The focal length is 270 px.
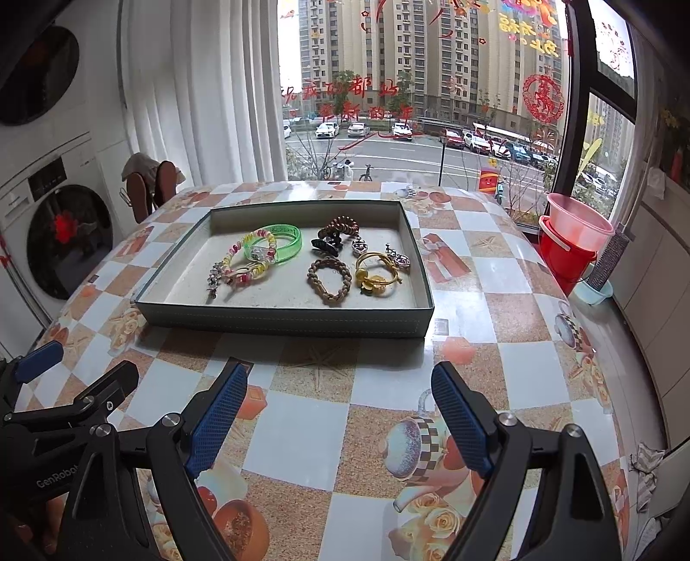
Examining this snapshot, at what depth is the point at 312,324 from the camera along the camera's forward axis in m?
0.212

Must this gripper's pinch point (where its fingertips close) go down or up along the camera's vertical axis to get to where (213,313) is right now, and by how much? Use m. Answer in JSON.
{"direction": "up", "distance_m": 0.021}

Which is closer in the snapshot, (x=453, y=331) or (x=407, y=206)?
(x=453, y=331)

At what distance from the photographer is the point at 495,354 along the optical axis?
196 millimetres

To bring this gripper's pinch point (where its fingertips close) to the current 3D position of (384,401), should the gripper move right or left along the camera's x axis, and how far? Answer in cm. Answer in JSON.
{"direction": "right", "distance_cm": 3.3}

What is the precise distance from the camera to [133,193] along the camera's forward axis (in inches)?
31.83

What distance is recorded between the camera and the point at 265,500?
0.127m

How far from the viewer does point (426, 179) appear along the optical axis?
1.140 metres

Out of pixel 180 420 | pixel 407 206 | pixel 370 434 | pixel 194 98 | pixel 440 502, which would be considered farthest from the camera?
pixel 194 98

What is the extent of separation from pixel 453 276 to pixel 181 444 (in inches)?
11.19

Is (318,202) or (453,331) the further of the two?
(318,202)

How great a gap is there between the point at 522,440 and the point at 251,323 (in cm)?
20.6

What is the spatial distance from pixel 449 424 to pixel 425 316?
11.8cm

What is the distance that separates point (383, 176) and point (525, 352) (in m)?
1.166

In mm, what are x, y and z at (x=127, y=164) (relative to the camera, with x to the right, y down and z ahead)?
(-952, -593, 809)

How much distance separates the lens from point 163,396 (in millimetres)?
180

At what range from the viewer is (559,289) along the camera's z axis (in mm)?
246

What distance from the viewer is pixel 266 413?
176mm

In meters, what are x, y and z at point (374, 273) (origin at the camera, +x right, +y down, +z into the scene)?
(0.039, -0.022, 0.279)

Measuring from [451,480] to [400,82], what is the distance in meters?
1.261

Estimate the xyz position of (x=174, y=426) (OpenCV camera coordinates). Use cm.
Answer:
(-5.3, 4.3, 6.6)

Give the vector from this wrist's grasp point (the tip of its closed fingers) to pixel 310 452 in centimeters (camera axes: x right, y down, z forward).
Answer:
(-1.9, 6.8, 2.5)

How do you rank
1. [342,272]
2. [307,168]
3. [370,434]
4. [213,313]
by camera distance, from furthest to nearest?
[307,168]
[342,272]
[213,313]
[370,434]

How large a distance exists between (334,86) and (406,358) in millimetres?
1192

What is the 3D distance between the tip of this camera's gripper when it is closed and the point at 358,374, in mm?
75

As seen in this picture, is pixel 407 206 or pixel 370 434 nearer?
pixel 370 434

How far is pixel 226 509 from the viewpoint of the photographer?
11.9 cm
